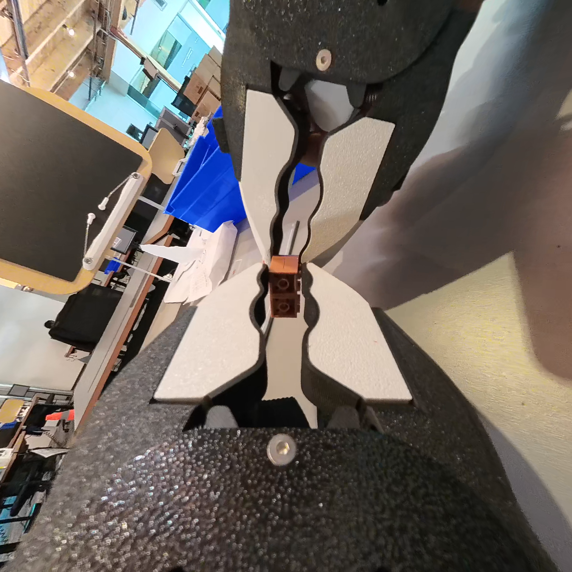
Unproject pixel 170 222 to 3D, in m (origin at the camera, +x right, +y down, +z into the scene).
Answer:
(-0.785, -0.433, 1.628)

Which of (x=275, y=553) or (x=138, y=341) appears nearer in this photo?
(x=275, y=553)

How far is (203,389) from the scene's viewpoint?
0.210 ft

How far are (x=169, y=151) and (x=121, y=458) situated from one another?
7.206 ft

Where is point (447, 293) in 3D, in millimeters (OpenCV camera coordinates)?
(94, 5, 140)

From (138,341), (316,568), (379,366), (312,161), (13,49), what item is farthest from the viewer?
(13,49)

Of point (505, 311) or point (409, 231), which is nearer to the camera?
point (505, 311)

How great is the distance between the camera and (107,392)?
0.064 m

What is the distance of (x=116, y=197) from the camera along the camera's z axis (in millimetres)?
476

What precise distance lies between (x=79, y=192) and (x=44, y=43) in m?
6.451

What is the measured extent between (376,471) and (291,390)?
0.155m

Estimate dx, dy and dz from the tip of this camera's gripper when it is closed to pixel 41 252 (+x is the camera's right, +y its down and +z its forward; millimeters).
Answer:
(-431, -49, 282)

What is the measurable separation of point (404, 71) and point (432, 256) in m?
0.103

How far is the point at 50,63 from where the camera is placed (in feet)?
14.896

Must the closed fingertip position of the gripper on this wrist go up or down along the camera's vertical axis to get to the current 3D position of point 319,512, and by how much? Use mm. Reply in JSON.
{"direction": "down", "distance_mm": 49}

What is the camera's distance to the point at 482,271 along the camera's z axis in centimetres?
13.1

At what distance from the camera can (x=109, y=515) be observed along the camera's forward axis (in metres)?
0.041

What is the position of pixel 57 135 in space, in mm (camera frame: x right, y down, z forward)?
(-421, -276, 441)

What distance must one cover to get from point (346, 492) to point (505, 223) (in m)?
0.160

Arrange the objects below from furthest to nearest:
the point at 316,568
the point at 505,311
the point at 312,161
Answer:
the point at 312,161 > the point at 505,311 > the point at 316,568

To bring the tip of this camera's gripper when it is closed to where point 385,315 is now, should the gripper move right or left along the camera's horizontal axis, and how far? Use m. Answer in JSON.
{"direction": "right", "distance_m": 0.038}

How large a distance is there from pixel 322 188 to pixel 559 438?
0.140 m

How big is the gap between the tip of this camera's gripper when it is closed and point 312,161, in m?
0.076

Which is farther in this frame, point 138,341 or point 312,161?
point 138,341

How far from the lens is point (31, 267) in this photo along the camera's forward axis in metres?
0.417

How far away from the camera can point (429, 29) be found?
0.256 feet

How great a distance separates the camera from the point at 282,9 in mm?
87
